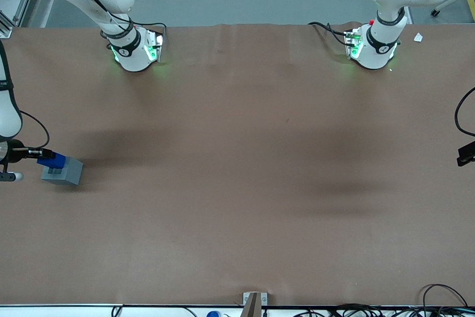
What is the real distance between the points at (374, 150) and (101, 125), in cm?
111.2
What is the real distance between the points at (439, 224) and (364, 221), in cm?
26.5
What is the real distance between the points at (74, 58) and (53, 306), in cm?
102.6
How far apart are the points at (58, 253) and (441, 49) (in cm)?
177.0
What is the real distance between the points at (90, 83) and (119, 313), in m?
0.94
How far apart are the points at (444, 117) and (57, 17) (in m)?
3.01
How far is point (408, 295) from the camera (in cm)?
95.9
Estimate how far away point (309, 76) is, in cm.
127.3
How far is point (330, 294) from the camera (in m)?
0.96
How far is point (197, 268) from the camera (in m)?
1.01
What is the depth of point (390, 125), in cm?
117.8
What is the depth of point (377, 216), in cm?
104.8
